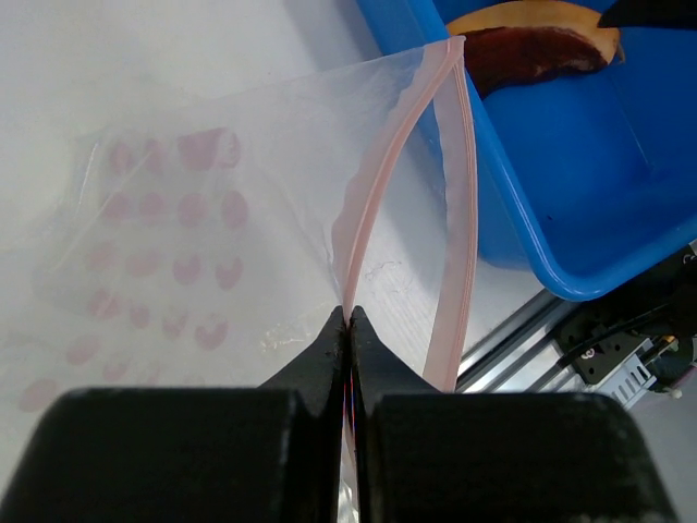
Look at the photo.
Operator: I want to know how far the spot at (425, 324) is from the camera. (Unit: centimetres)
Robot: Roughly 40.1cm
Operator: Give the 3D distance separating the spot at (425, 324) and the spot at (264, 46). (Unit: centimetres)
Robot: Roughly 30.0cm
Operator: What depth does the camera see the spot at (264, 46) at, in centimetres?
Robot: Roughly 39.4cm
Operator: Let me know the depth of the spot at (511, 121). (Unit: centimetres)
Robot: Roughly 44.5cm
